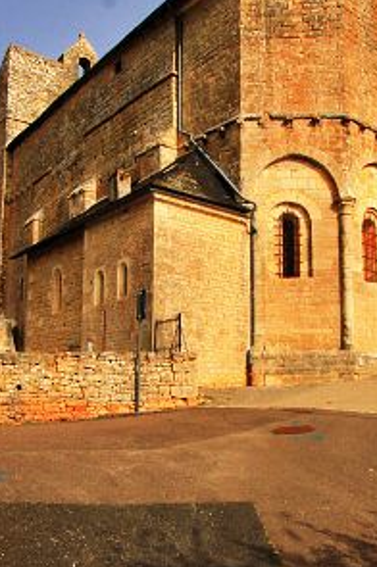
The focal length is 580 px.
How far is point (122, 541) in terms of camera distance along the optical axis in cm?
514

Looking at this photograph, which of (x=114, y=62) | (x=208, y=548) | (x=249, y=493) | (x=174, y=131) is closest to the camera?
(x=208, y=548)

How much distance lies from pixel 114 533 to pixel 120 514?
0.50m

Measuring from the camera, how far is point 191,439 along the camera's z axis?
9705 mm

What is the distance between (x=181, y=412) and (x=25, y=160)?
2990cm

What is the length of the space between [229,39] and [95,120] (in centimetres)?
1088

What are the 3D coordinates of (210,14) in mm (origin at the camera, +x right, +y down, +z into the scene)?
(906, -10122, 22606)

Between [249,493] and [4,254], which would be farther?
[4,254]

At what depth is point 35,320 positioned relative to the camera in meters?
24.9

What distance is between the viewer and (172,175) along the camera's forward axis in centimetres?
1941

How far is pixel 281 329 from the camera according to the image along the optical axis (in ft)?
61.9

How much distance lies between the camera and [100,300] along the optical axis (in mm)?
19628

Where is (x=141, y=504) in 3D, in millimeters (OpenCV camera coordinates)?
(-500, 2394, 6105)

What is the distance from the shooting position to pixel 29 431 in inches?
441

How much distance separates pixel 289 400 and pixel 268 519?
29.3 ft

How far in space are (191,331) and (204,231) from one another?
322 centimetres

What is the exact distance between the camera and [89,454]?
835cm

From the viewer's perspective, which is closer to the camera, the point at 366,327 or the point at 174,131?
the point at 366,327

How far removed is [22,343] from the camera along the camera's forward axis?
94.5 ft

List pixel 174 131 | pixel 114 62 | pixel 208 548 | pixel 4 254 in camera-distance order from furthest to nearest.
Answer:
1. pixel 4 254
2. pixel 114 62
3. pixel 174 131
4. pixel 208 548

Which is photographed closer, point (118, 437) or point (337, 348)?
point (118, 437)

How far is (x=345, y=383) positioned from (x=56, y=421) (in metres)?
8.33

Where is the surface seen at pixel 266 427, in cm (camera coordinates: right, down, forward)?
(148, 273, 1061)
